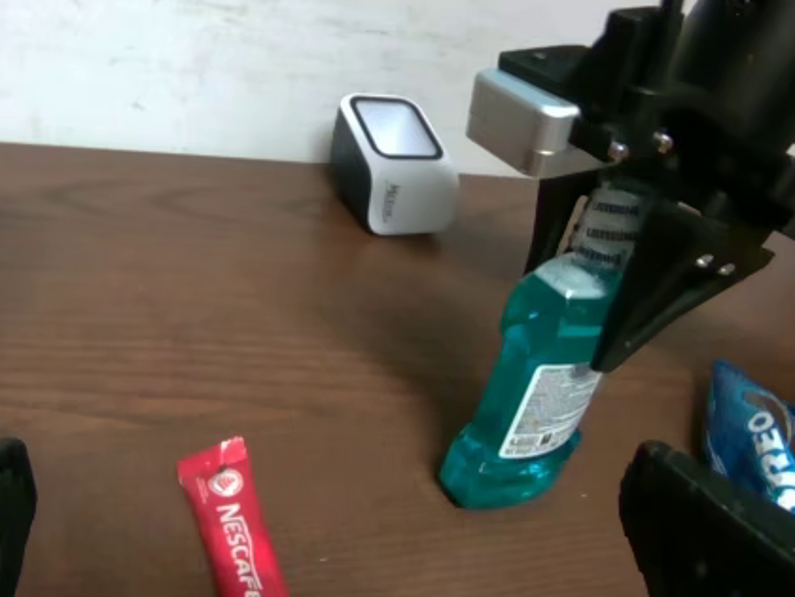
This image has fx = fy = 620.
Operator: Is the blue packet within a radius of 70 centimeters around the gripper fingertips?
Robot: yes
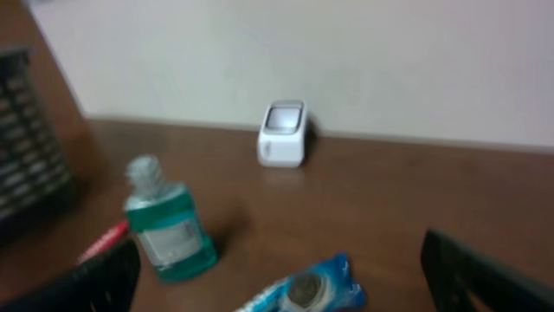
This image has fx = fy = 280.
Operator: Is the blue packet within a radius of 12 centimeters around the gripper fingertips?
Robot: no
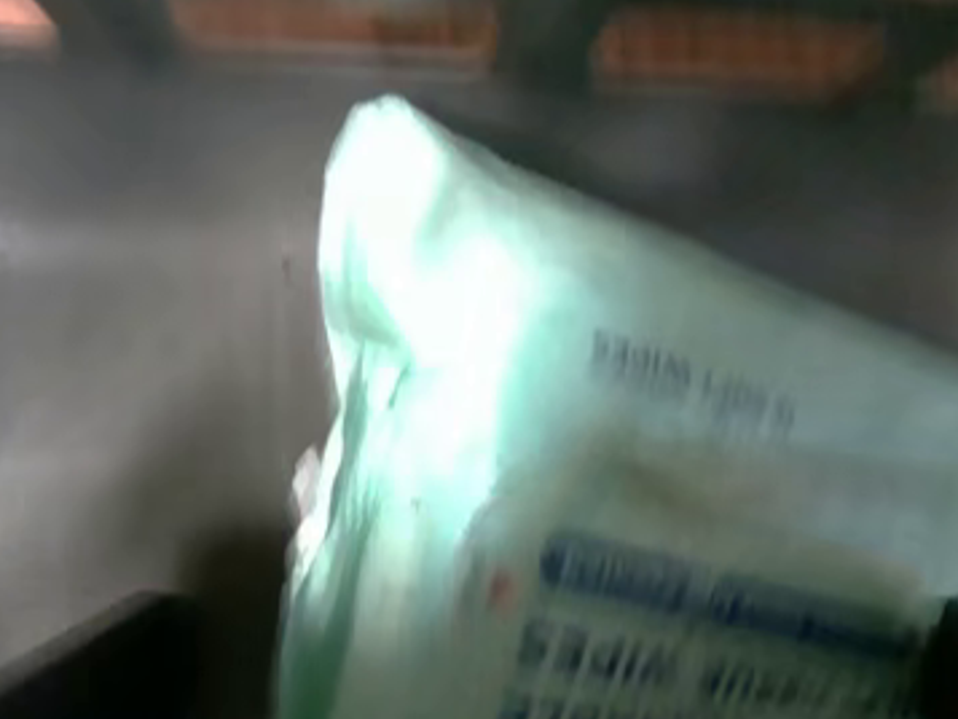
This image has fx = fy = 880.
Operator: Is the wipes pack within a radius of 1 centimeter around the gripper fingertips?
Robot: no
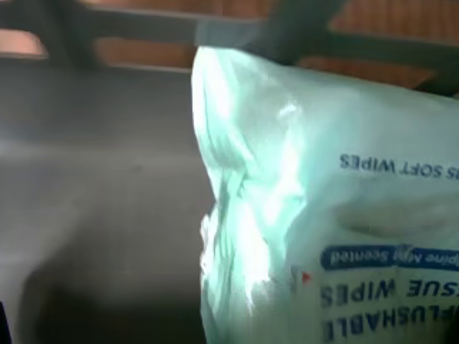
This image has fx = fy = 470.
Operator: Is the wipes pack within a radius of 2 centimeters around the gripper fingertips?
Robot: no
